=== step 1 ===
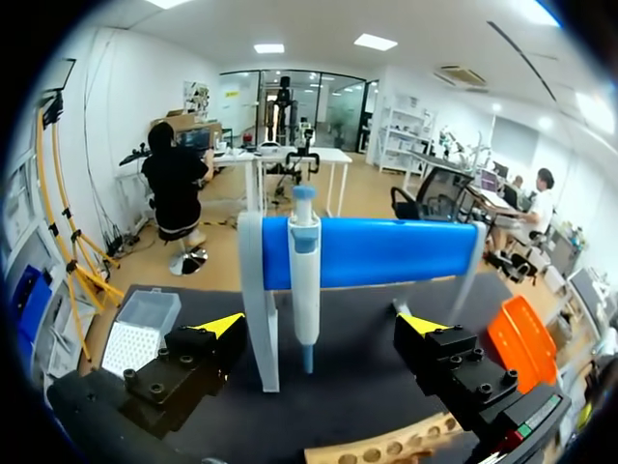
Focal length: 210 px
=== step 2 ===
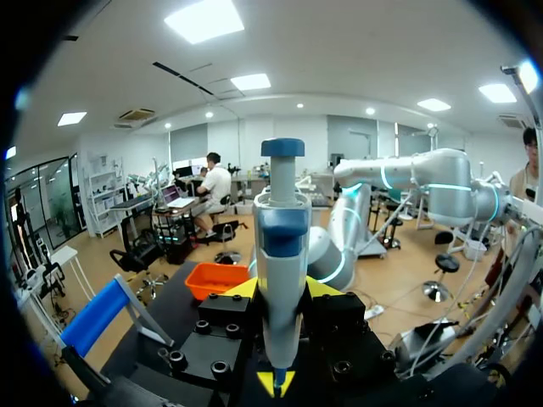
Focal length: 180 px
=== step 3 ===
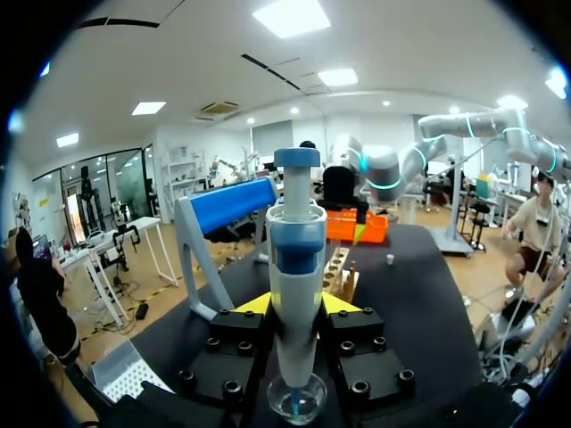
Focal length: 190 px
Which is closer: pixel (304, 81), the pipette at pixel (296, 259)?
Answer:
pipette at pixel (296, 259)
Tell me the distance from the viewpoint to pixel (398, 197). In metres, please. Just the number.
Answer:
0.52
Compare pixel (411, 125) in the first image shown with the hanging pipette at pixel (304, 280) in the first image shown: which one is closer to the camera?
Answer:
hanging pipette at pixel (304, 280) in the first image shown
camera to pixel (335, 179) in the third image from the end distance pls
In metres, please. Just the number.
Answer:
3.28
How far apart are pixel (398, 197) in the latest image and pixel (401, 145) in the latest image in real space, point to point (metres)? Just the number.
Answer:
5.18
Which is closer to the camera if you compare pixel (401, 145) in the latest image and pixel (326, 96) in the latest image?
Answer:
pixel (326, 96) in the latest image
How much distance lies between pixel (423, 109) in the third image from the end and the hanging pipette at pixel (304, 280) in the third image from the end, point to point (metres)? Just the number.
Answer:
5.01
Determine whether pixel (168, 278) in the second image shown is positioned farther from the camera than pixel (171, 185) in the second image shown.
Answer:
no
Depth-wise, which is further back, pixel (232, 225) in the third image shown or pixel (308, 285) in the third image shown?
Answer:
pixel (232, 225) in the third image shown
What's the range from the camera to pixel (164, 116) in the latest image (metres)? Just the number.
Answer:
3.04
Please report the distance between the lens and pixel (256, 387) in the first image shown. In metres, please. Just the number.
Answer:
0.27
